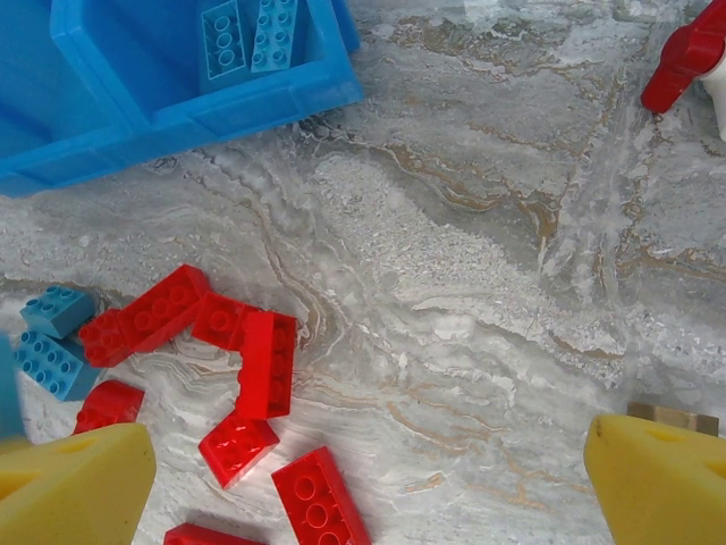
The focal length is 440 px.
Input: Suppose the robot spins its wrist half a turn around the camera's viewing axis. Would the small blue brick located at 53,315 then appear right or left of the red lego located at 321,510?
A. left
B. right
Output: B.
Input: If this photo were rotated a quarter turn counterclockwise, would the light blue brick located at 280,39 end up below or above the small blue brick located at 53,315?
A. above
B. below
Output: A.
